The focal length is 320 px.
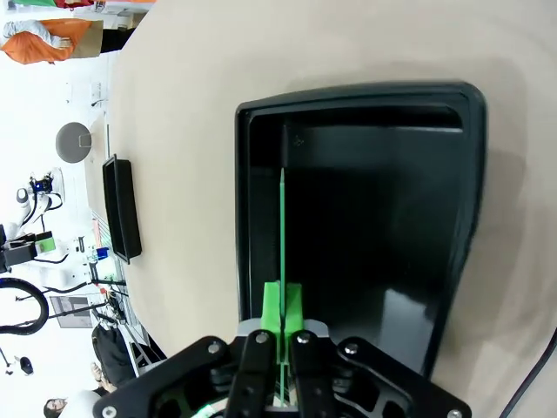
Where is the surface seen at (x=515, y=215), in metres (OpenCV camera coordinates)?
(0.095, -0.001, 0.099)

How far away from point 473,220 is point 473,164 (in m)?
0.019

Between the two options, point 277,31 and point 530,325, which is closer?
point 530,325

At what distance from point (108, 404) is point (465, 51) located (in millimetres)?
180

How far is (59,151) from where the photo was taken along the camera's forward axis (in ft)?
4.920

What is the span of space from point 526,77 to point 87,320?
3246mm

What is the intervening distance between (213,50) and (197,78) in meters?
0.039

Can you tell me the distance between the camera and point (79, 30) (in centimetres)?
157.0

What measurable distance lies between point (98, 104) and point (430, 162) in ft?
11.043

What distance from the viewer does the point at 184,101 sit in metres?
0.300

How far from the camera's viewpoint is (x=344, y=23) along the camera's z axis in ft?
0.474

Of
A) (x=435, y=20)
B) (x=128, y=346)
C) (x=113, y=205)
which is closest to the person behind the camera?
(x=435, y=20)

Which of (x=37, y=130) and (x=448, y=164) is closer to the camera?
(x=448, y=164)

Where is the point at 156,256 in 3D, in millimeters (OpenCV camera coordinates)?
(-185, 59, 446)

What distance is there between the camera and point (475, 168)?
87 mm

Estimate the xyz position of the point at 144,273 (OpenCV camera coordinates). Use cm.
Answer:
(-24.1, 10.1, 52.2)

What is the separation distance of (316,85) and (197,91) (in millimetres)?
154

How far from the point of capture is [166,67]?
330 millimetres

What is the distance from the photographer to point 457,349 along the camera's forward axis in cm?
12.4

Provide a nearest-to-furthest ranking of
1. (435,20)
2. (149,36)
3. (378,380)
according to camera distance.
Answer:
(378,380) < (435,20) < (149,36)

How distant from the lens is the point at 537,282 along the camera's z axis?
0.305 feet

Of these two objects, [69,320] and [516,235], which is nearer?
[516,235]

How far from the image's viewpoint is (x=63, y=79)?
238.4cm
